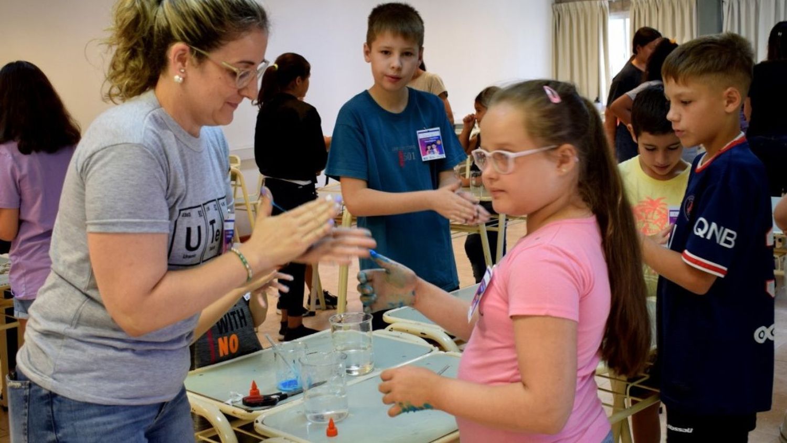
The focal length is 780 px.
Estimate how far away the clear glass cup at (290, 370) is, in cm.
198.8
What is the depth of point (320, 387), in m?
1.729
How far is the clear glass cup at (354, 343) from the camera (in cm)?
206.1
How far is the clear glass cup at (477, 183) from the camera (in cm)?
482.8
